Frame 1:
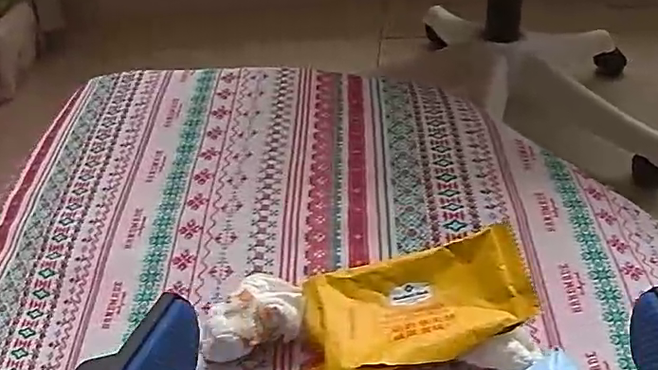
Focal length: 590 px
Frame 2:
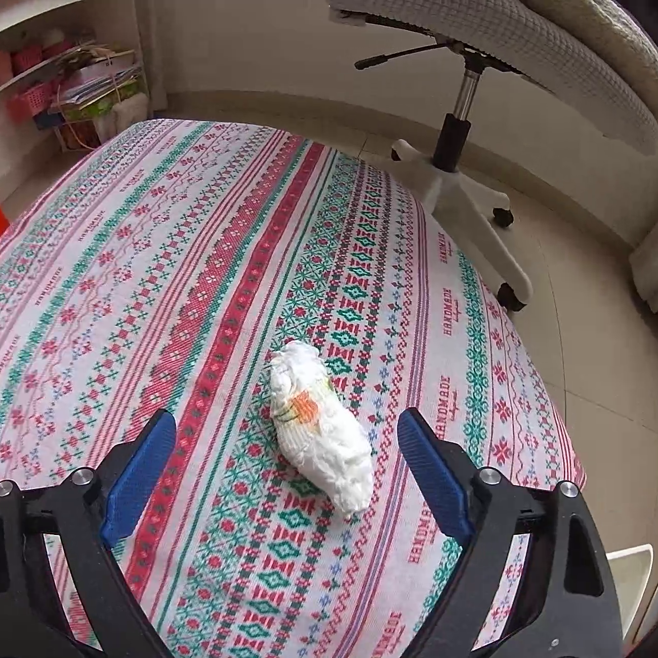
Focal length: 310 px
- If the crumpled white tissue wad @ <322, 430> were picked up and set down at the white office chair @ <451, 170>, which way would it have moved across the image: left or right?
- Right
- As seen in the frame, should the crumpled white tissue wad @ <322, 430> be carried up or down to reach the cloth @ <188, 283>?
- Up
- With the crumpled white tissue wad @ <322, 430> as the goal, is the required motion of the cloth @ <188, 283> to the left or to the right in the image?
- Right
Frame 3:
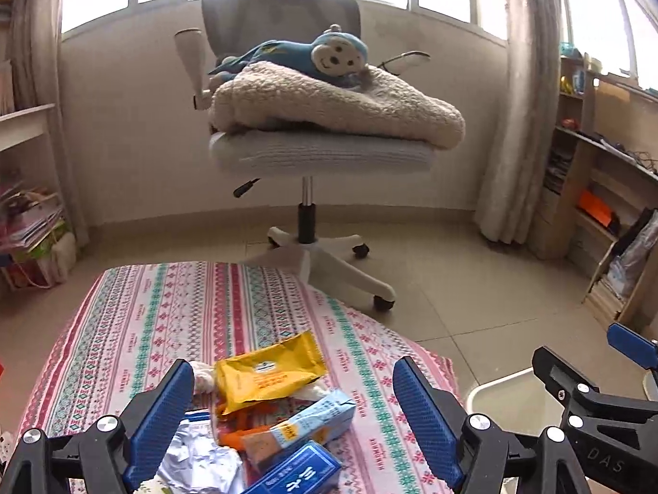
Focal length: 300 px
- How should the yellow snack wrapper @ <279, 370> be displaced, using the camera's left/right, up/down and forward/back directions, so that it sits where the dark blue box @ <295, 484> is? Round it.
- Right by 2 cm, down by 7 cm, back by 13 cm
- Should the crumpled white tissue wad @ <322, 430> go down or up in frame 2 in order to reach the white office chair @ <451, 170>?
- Up
